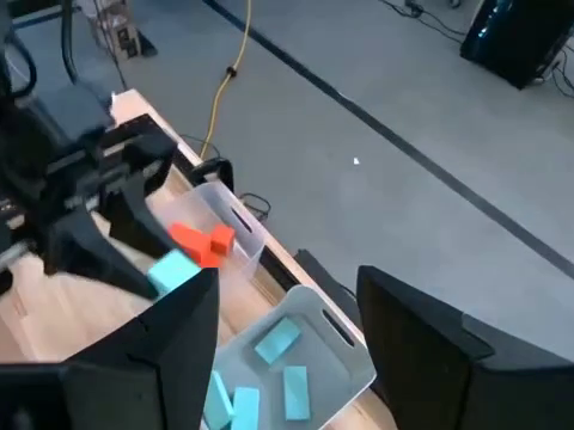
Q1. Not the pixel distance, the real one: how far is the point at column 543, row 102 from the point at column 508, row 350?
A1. 302 cm

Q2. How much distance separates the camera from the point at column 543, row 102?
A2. 254 cm

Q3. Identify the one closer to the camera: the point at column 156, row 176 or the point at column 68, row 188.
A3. the point at column 68, row 188

